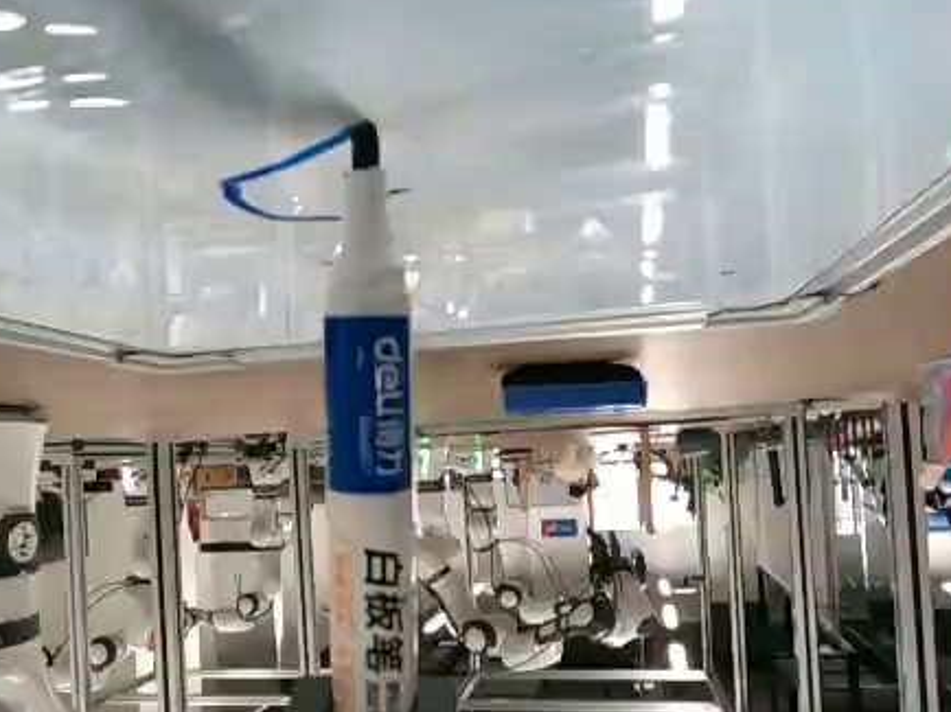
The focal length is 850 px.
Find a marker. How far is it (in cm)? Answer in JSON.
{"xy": [369, 307], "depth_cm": 12.9}
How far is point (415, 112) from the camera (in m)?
0.135
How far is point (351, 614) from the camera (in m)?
0.135
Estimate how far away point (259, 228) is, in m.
0.201
